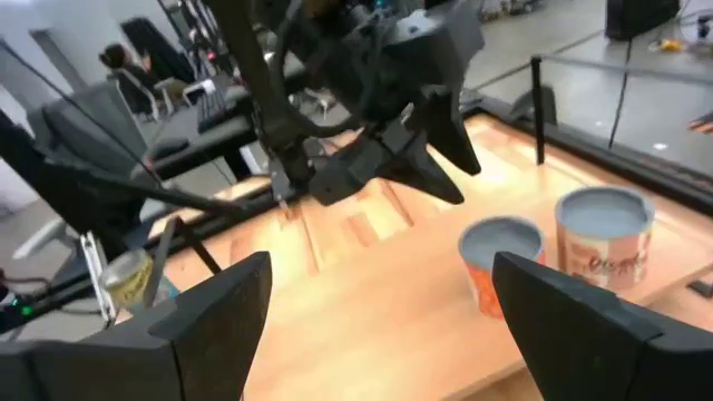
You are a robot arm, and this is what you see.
For alignment with the orange can at <506, 233>, the direction of travel is right.
The axial distance from the jaws to the orange can at <506, 233> is 170 millimeters.
